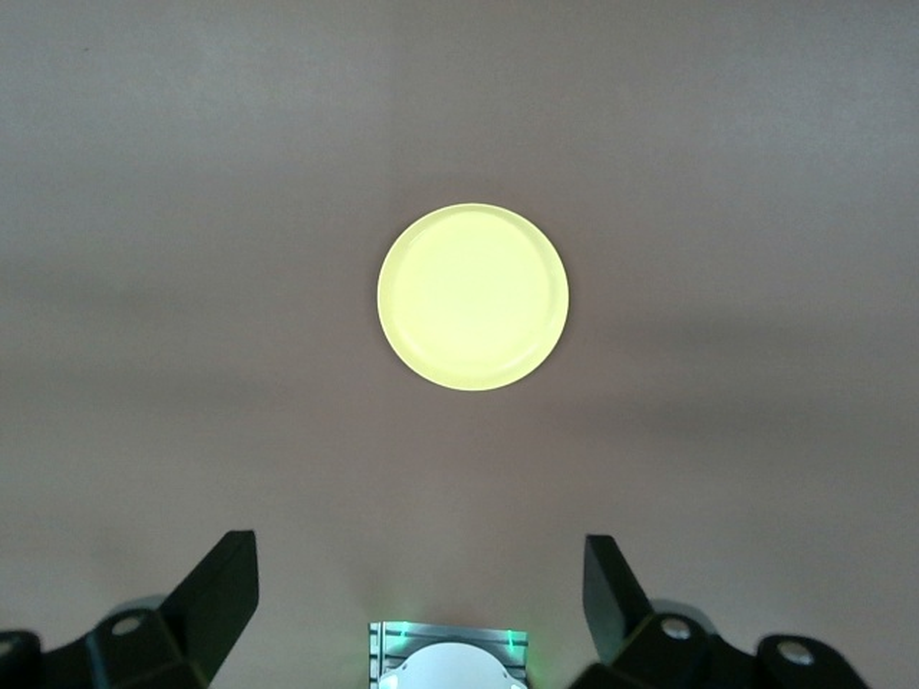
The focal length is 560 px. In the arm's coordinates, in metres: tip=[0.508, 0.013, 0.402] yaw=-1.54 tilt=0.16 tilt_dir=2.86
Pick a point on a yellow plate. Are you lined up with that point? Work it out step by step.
Yellow plate: pixel (474, 283)
Spot straight below the gripper: (468, 297)
Offset right in the picture ≈ 0.006 m
Offset up in the picture ≈ 0.013 m
Picture right, in the arm's axes = (cos(yaw), sin(yaw)) = (cos(-1.54), sin(-1.54)) = (0.031, -1.000)
Picture up, in the arm's axes = (-sin(yaw), cos(yaw)) = (1.000, 0.031)
Move = offset right × picture right + offset up × picture up = 0.006 × (0.031, -1.000) + 0.013 × (1.000, 0.031) = (0.013, -0.006) m
Target = tip + move = (0.508, 0.013) + (0.013, -0.006) = (0.521, 0.007) m
Distance to move = √(0.013² + (-0.006)²) = 0.014 m
Lined up (within 0.02 m)? 0.014 < 0.02, so yes
